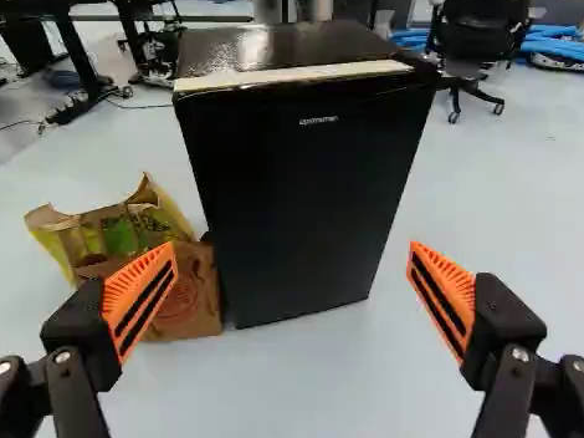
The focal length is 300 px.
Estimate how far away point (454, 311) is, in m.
0.13
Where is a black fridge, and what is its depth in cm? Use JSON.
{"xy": [303, 116], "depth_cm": 49.7}
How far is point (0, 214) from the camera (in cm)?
133.8
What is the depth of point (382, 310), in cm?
98.5
